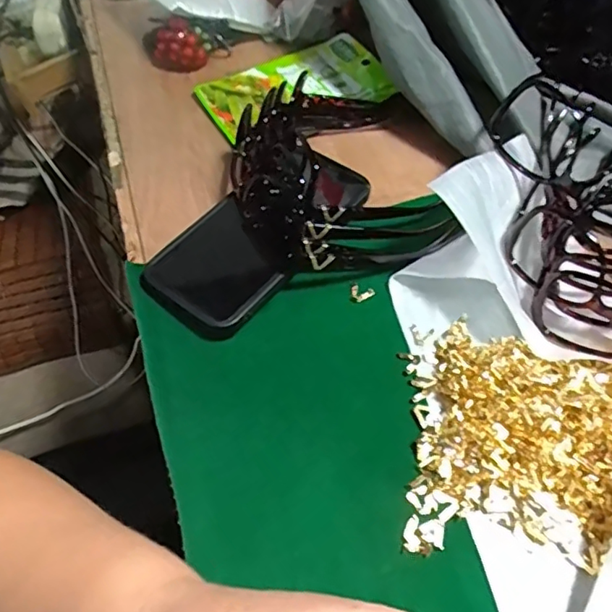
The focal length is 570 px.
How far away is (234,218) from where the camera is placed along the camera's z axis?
408 mm

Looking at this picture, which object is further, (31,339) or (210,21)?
(31,339)

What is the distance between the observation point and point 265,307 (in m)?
0.384

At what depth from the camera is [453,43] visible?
1.402 feet

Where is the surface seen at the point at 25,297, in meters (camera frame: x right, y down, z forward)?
(-0.418, -0.012, 0.856)

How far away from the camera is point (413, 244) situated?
397 millimetres

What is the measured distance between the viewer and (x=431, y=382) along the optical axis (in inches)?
13.82

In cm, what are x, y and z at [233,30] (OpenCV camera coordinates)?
(-6.6, -25.2, 52.4)

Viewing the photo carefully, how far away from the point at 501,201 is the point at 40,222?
782 mm

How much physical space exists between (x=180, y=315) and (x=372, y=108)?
0.249 m

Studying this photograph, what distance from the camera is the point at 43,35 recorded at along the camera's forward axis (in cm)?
66.6

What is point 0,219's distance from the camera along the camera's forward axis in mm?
935

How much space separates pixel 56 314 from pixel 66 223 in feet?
0.452

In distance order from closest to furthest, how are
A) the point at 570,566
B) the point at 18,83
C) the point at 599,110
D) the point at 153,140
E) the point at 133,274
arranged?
the point at 570,566 → the point at 133,274 → the point at 599,110 → the point at 153,140 → the point at 18,83

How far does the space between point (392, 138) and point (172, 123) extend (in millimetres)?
186

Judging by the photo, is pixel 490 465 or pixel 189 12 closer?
pixel 490 465

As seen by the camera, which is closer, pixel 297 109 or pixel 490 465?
pixel 490 465

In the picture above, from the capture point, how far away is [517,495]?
31.4 cm

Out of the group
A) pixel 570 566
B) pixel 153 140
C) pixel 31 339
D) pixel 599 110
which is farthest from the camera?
pixel 31 339

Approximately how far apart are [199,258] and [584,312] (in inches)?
10.03

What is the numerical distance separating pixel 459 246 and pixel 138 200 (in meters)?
0.243

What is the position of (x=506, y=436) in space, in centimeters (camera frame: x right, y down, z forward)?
(11.3, 7.3, 32.2)

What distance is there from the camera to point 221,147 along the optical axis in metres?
0.469
